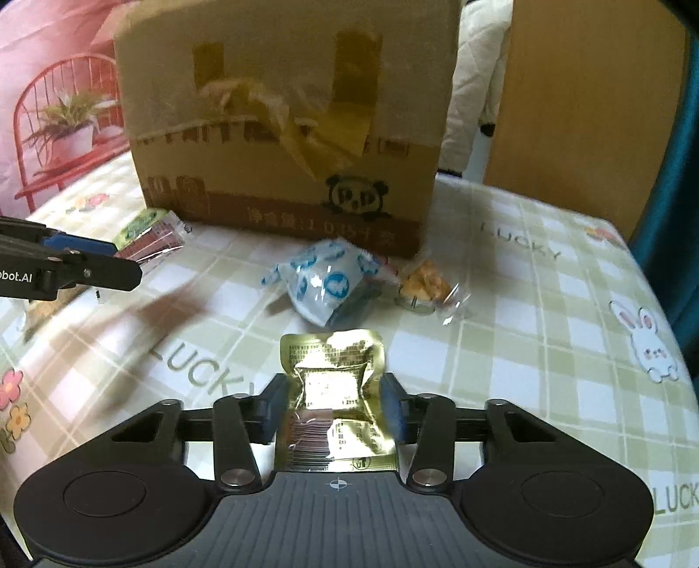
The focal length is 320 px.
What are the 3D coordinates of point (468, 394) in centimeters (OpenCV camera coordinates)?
(8.0, 5.5, 18.3)

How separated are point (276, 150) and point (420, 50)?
134mm

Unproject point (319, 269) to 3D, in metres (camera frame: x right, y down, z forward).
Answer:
(-0.011, -0.022, 0.207)

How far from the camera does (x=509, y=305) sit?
0.24m

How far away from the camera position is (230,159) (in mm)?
252

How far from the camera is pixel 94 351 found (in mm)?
201

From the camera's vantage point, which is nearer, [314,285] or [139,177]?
[314,285]

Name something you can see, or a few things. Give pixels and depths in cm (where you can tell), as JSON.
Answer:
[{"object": "white-and-blue packet", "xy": [326, 280], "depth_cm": 20.4}, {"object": "green-checked cloth", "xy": [546, 305], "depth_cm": 23.7}, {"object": "gold foil packet", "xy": [334, 385]}]

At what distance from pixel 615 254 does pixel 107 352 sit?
1.834ft

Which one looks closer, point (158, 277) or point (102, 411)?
point (102, 411)

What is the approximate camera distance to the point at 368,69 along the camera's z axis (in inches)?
6.80

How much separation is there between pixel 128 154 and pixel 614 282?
0.84 meters

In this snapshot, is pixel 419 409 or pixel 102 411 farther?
pixel 102 411

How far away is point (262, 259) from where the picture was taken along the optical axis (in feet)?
0.90

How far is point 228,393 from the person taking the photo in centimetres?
18.4

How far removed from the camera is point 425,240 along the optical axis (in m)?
0.30

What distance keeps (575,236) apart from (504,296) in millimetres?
203

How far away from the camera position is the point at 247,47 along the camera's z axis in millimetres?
176
